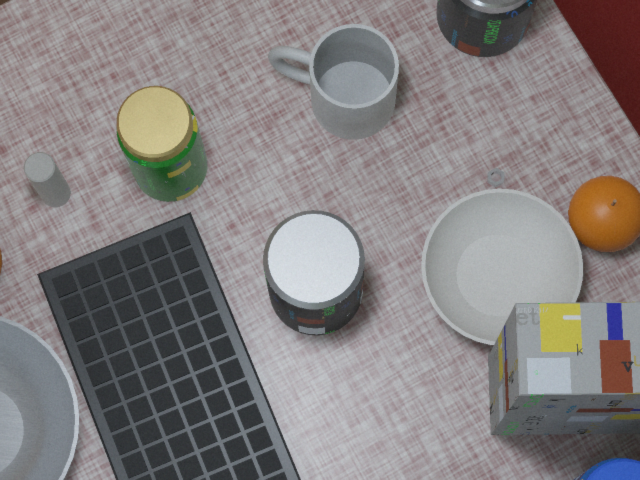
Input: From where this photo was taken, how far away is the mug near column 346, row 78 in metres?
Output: Close to 1.30 meters.
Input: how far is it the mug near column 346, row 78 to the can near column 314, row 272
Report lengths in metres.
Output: Roughly 0.22 meters.
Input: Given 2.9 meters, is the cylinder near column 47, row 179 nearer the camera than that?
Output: Yes.
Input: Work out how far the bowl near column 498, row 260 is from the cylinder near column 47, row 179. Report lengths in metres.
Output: Roughly 0.36 meters in a straight line.
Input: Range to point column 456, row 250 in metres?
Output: Looks like 1.26 meters.
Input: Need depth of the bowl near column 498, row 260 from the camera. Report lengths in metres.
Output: The bowl near column 498, row 260 sits about 1.27 meters away.
